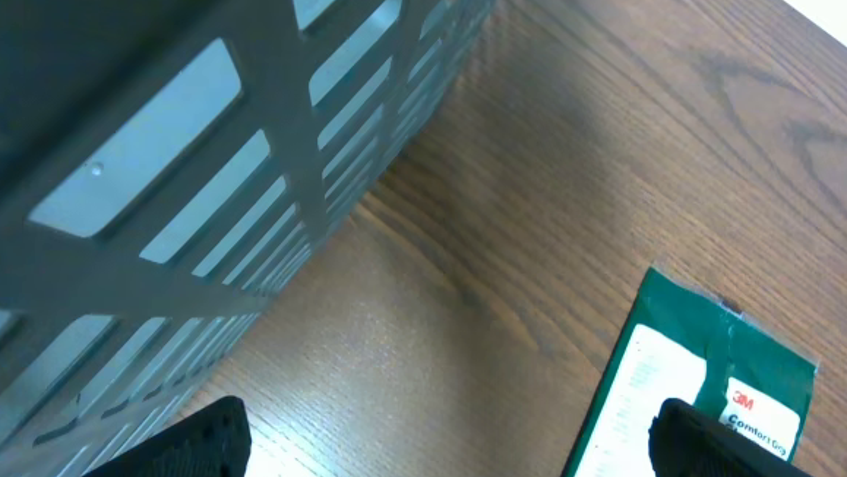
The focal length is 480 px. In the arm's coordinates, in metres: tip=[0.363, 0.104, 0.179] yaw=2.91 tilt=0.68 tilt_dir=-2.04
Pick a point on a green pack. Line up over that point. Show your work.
Green pack: at (695, 356)
Where the gripper would land: (383, 378)
Gap right in the image ≈ 0.198 m
Gap up in the image ≈ 0.014 m
Image right, in the arm's axes = (cos(yaw), sin(yaw)) = (cos(2.91), sin(2.91)) = (-0.973, 0.230)
Image up, in the arm's axes = (-sin(yaw), cos(yaw)) = (-0.230, -0.973)
Move = gap right × image right + gap up × image up = 0.198 × (-0.973, 0.230) + 0.014 × (-0.230, -0.973) = (-0.196, 0.032) m
Target = tip + move = (0.363, 0.104) + (-0.196, 0.032) = (0.167, 0.136) m
Distance to move = √((-0.196)² + 0.032²) = 0.199 m
Lined up before moving (within 0.02 m)? 0.199 ≥ 0.02, so no
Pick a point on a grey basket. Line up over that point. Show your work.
Grey basket: at (100, 265)
Where the gripper would land: (383, 378)
Gap right in the image ≈ -0.049 m
Gap up in the image ≈ 0.024 m
Image right, in the arm's axes = (cos(yaw), sin(yaw)) = (cos(2.91), sin(2.91)) = (-0.973, 0.230)
Image up, in the arm's axes = (-sin(yaw), cos(yaw)) = (-0.230, -0.973)
Move = gap right × image right + gap up × image up = -0.049 × (-0.973, 0.230) + 0.024 × (-0.230, -0.973) = (0.042, -0.035) m
Target = tip + move = (0.363, 0.104) + (0.042, -0.035) = (0.405, 0.069) m
Distance to move = √(0.042² + (-0.035)²) = 0.055 m
Lined up before moving (within 0.02 m)? 0.055 ≥ 0.02, so no
